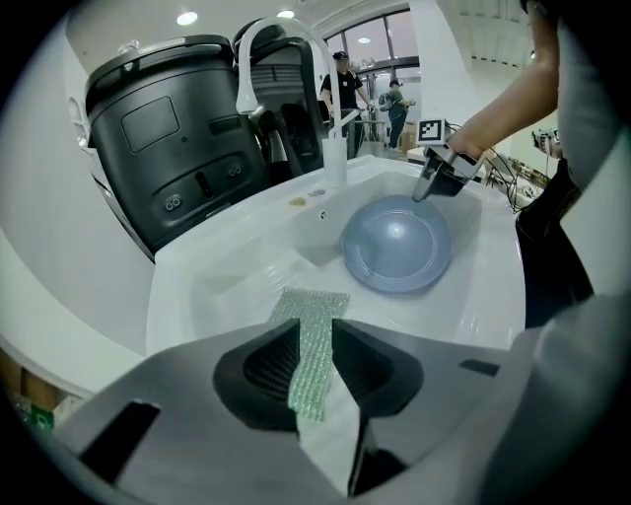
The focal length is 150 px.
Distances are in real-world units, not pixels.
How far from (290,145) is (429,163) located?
0.622 m

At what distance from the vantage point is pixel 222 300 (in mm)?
216

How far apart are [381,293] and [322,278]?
0.154 metres

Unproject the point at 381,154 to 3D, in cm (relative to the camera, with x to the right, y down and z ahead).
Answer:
(152.9, -217.3, 292.2)

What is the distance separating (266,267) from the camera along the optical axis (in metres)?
0.267

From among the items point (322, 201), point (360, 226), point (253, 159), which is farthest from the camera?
point (253, 159)

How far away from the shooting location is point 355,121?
2.228 feet

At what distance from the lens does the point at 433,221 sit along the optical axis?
29.1 cm

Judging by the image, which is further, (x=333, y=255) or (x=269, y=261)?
(x=333, y=255)

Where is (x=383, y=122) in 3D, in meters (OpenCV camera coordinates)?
(2.023, -3.728, 3.384)

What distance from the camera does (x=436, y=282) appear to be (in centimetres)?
28.4

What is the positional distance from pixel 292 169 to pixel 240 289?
0.658 meters

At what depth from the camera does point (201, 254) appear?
22.9cm

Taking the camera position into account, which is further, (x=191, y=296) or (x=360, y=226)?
(x=360, y=226)

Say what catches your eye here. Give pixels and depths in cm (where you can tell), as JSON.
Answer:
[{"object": "drainboard", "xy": [231, 287], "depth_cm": 23.9}, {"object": "green scrubber", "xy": [313, 313]}]

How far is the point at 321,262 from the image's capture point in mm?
361

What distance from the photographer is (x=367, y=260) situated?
33.3 cm

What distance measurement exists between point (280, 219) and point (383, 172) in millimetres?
358
